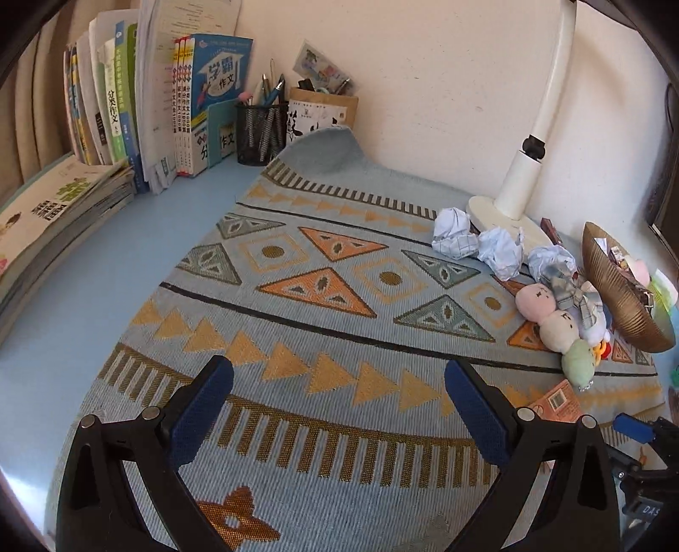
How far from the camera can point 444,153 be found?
34.9 cm

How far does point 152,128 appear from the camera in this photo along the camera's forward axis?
20.9 centimetres

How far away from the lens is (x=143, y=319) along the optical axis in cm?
14.4

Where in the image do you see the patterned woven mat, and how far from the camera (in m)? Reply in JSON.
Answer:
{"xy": [339, 263], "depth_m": 0.212}

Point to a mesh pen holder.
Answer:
(261, 131)

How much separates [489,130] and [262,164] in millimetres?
355

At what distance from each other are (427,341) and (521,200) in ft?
0.939

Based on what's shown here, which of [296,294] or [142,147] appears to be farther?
[142,147]

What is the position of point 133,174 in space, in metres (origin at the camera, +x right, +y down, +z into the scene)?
(-0.256, -0.137, 0.232)

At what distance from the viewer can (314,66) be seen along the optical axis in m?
0.263

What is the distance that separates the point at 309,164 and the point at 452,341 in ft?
0.878

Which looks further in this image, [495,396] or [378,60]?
[378,60]

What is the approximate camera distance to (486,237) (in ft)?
0.739

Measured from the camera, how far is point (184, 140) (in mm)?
263

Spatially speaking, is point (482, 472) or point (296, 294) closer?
point (482, 472)

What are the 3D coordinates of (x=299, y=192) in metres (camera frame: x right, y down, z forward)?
(-0.044, -0.108, 0.294)

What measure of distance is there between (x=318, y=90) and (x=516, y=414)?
390 mm

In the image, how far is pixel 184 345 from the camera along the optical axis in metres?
0.139

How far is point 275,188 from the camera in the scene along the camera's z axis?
0.290 meters
